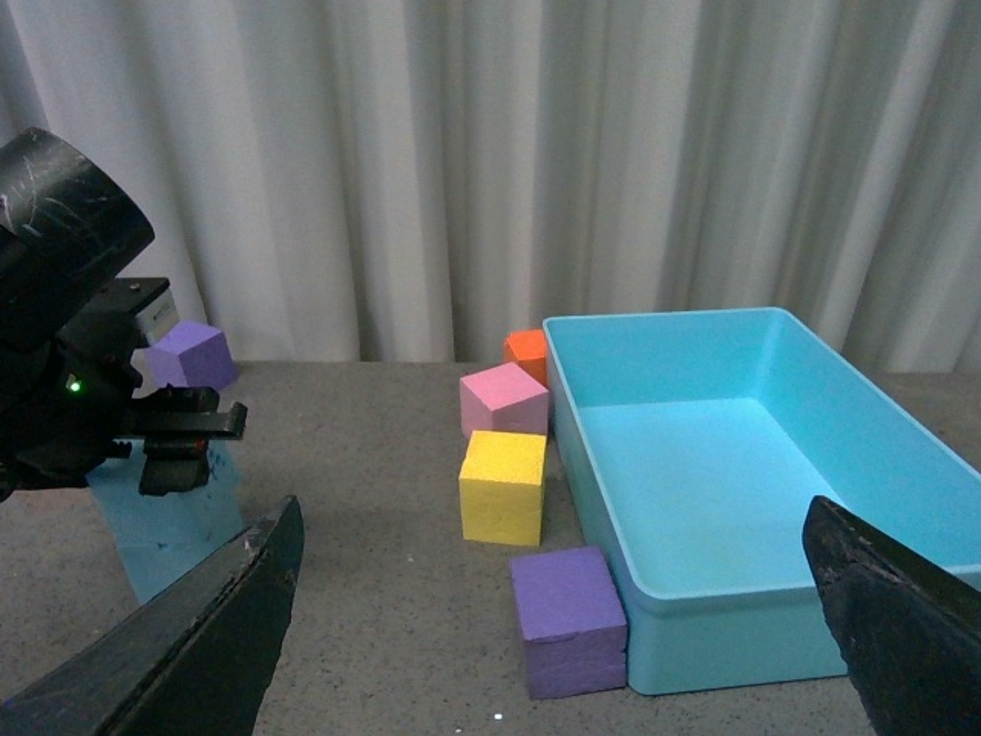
The real width of the cube at (570, 612) is roughly 5.7 cm.
In this image, the depth of the cube at (570, 612) is roughly 34.2 cm.
Judging from the image, the cube at (570, 612) is about 8.1 cm long.
